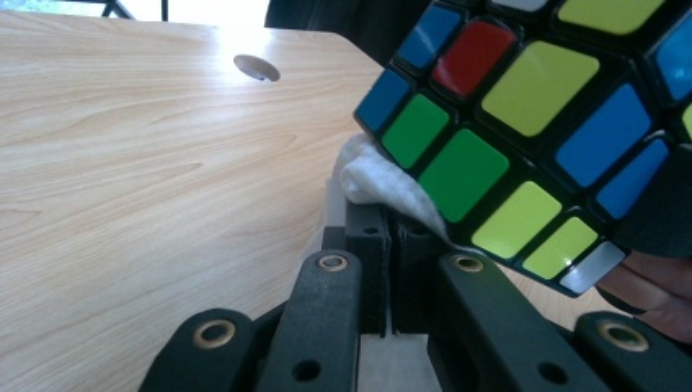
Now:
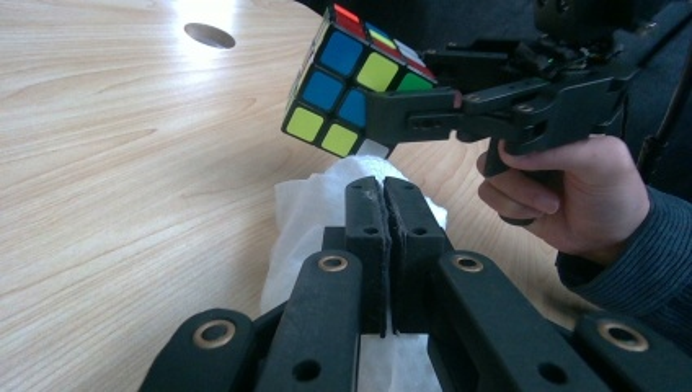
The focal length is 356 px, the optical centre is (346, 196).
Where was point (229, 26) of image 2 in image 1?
[275, 59]
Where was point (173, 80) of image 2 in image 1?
[220, 114]
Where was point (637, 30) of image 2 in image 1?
moved
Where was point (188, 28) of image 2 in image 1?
[237, 60]
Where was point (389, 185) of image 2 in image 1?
moved
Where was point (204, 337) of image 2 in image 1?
on the gripper
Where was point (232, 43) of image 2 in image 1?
[277, 76]
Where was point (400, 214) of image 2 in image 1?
on the gripper
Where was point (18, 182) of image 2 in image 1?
[74, 213]
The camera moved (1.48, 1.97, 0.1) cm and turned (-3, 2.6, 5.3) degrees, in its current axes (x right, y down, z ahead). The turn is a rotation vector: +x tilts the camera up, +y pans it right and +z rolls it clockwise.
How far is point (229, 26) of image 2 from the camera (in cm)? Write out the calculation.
Match in image 1: (275, 59)
Lens distortion: small
With the camera's turn undone = (275, 59) rotated by (3, -2.6, -5.3) degrees = (243, 44)
Disparity in y = 44 - 26 = 18 px
Pixels from centre = 44 - 196 = -152 px
Depth = (focal length * move down - pixels from centre * move ahead) / disparity = (356 * 1.97 - (-152) * 0.1) / 18 = (701.32 - (-15.2)) / 18 = 716.52 / 18 = 39.8 cm
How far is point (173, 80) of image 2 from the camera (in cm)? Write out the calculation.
Match in image 1: (220, 114)
Lens distortion: small
With the camera's turn undone = (220, 114) rotated by (3, -2.6, -5.3) degrees = (192, 106)
Disparity in y = 106 - 80 = 26 px
Pixels from centre = 106 - 196 = -90 px
Depth = (focal length * move down - pixels from centre * move ahead) / disparity = (356 * 1.97 - (-90) * 0.1) / 26 = (701.32 - (-9)) / 26 = 710.32 / 26 = 27.3 cm
